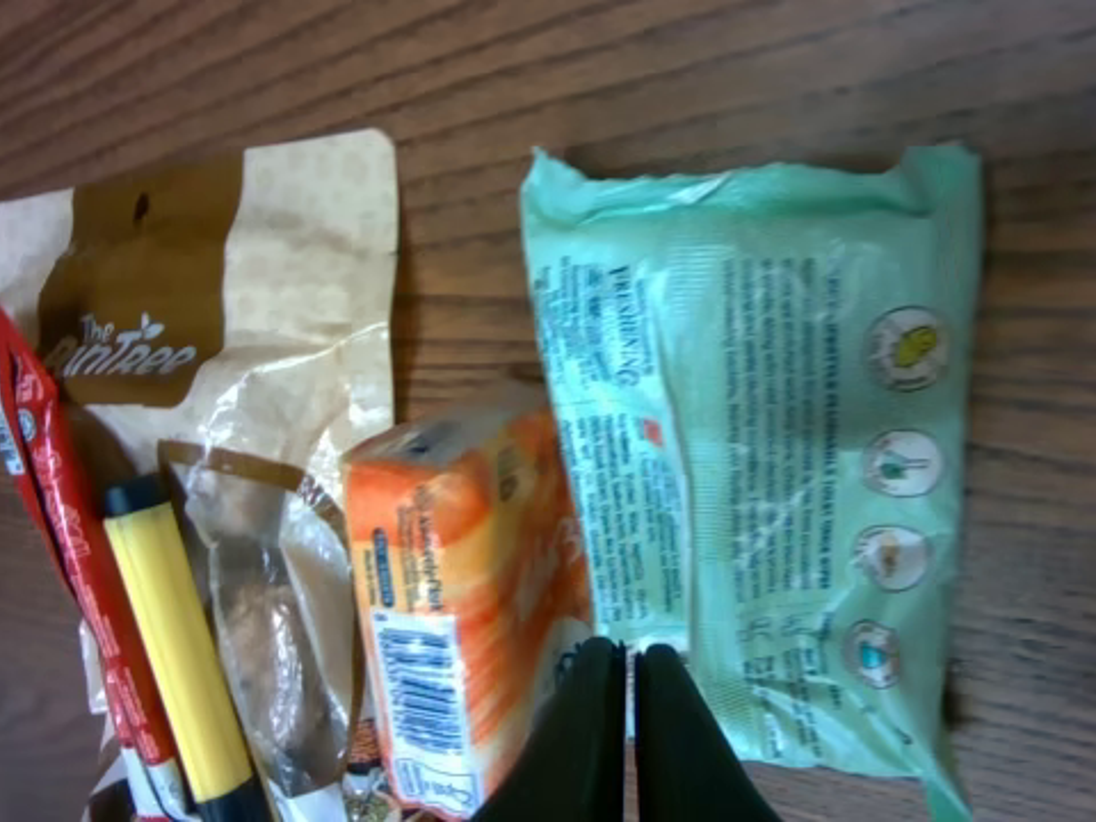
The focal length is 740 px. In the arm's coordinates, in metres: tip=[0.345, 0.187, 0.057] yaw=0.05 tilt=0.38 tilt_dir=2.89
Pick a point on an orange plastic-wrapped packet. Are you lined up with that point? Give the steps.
Orange plastic-wrapped packet: at (469, 560)
Going straight down, the gripper lands at: (718, 542)
Error right in the picture ≈ -0.036 m
Error up in the picture ≈ 0.002 m
Picture right, in the arm's axes = (cos(yaw), sin(yaw)) = (cos(0.05), sin(0.05)) = (0.999, 0.050)
Picture up, in the arm's axes = (-sin(yaw), cos(yaw)) = (-0.050, 0.999)
Move = error right × picture right + error up × picture up = -0.036 × (0.999, 0.050) + 0.002 × (-0.050, 0.999) = (-0.036, 0.000) m
Target = tip + move = (0.345, 0.187) + (-0.036, 0.000) = (0.309, 0.187) m
Length of the move = √((-0.036)² + 0.000²) = 0.036 m
Lined up (within 0.02 m)? 0.036 ≥ 0.02, so no
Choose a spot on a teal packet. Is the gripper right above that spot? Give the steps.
Teal packet: at (752, 293)
Going straight down, the gripper lands at: (718, 542)
Error right in the picture ≈ 0.004 m
Error up in the picture ≈ 0.045 m
Picture right, in the arm's axes = (cos(yaw), sin(yaw)) = (cos(0.05), sin(0.05)) = (0.999, 0.050)
Picture up, in the arm's axes = (-sin(yaw), cos(yaw)) = (-0.050, 0.999)
Move = error right × picture right + error up × picture up = 0.004 × (0.999, 0.050) + 0.045 × (-0.050, 0.999) = (0.002, 0.045) m
Target = tip + move = (0.345, 0.187) + (0.002, 0.045) = (0.347, 0.232) m
Length of the move = √(0.002² + 0.045²) = 0.045 m
Lined up (within 0.02 m)? 0.045 ≥ 0.02, so no
